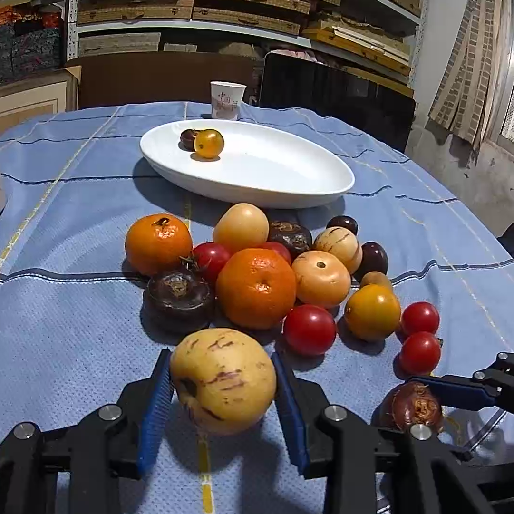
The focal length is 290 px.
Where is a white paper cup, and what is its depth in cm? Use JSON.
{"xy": [227, 95], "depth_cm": 48.5}
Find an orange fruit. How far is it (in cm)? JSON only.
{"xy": [256, 284], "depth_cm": 15.5}
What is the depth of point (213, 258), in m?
0.183
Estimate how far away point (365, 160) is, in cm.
46.1
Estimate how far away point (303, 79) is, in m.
1.111
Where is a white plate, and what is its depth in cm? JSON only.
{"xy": [264, 166], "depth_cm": 35.1}
